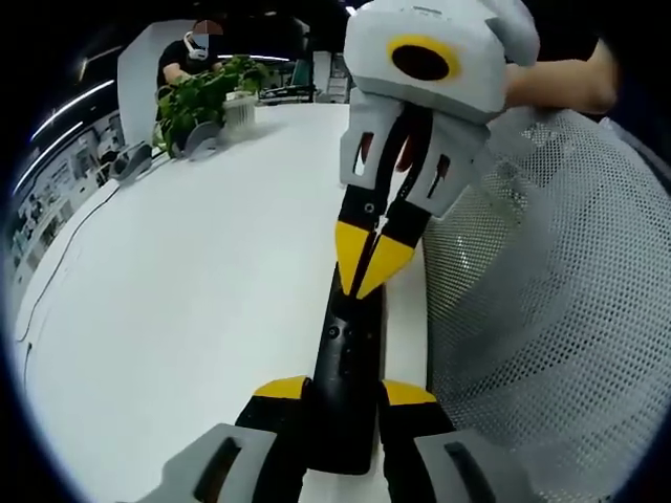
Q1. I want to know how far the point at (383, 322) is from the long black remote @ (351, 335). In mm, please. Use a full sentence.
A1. The distance separating the point at (383, 322) and the long black remote @ (351, 335) is roughly 34 mm.

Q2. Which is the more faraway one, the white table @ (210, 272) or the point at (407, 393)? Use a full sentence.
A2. Given the white table @ (210, 272) and the point at (407, 393), the farther one from the lens is the white table @ (210, 272).

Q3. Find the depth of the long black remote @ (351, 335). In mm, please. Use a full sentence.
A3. The long black remote @ (351, 335) appears at a camera distance of 131 mm.

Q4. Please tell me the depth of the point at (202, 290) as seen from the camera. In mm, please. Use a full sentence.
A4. The range from the camera to the point at (202, 290) is 160 mm.

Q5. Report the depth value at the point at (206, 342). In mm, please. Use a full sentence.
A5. The point at (206, 342) is at a depth of 131 mm.

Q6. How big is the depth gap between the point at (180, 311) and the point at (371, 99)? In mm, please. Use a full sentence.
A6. The distance from the camera to the point at (180, 311) exceeds that to the point at (371, 99) by 60 mm.

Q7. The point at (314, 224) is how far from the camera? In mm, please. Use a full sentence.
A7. The camera sees the point at (314, 224) at a depth of 225 mm.

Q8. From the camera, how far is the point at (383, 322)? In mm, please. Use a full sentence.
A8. Relative to the camera, the point at (383, 322) sits at a depth of 156 mm.

